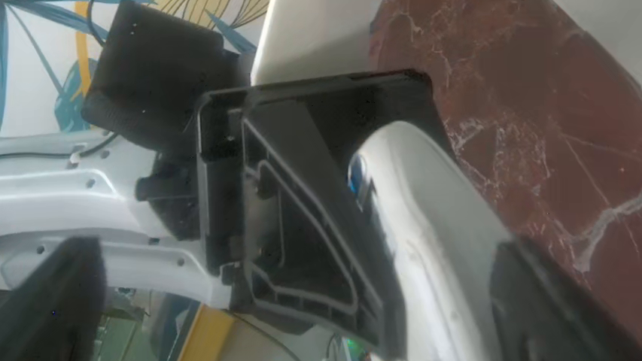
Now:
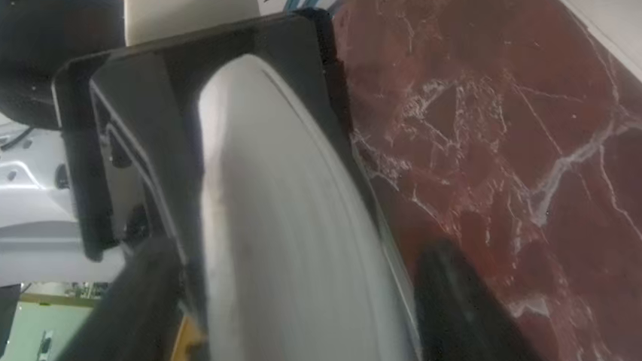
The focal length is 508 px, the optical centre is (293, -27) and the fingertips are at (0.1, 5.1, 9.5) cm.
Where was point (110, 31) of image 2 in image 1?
[213, 65]
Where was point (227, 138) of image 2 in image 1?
[414, 199]
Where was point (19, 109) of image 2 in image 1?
[129, 129]
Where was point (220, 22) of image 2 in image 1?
[335, 72]
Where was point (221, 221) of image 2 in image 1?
[445, 278]
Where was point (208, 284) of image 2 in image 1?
[422, 329]
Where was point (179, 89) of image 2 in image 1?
[330, 138]
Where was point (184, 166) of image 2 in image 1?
[353, 212]
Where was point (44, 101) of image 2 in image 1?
[155, 125]
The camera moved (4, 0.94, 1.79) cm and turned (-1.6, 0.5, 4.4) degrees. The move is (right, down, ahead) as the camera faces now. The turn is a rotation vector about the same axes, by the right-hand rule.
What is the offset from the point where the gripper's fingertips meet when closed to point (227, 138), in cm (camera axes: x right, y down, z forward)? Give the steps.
In image 1: (414, 199)
Lens distortion: small
With the camera's turn undone = (414, 199) rotated by (1.6, -0.5, -4.4) degrees = (424, 172)
Disparity in x = 424 − 227 = 197 px
Pixels from centre = 424 − 293 = 131 px
Depth = (focal length × move right − pixels from centre × move ahead) ÷ disparity = (508 × 4 − 131 × 1.79) ÷ 197 = (2032 − 234.49) ÷ 197 = 1797.51 ÷ 197 = 9.1 cm
Right of the camera ≈ -1.2 cm
Down from the camera ≈ 2.8 cm
From the fingertips = (right, down, depth) − fingertips = (-1.2, 2.8, 9.1) − (0.1, 5.1, 9.5) = (-1.3, -2.3, -0.4) cm
If I closed now, would that point be between the fingertips? no
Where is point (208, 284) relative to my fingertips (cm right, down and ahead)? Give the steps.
In image 1: (422, 329)
Lens distortion: small
With the camera's turn undone = (422, 329) rotated by (1.6, -0.5, -4.4) degrees = (441, 297)
Disparity in x = 441 − 208 = 233 px
Pixels from centre = 441 − 293 = 148 px
Depth = (focal length × move right − pixels from centre × move ahead) ÷ disparity = (508 × 4 − 148 × 1.79) ÷ 233 = (2032 − 264.92) ÷ 233 = 1767.08 ÷ 233 = 7.6 cm
Right of the camera ≈ -1.3 cm
Down from the camera ≈ 4.3 cm
From the fingertips = (right, down, depth) − fingertips = (-1.3, 4.3, 7.6) − (0.1, 5.1, 9.5) = (-1.4, -0.8, -1.9) cm
If I closed now, would that point be between the fingertips? maybe
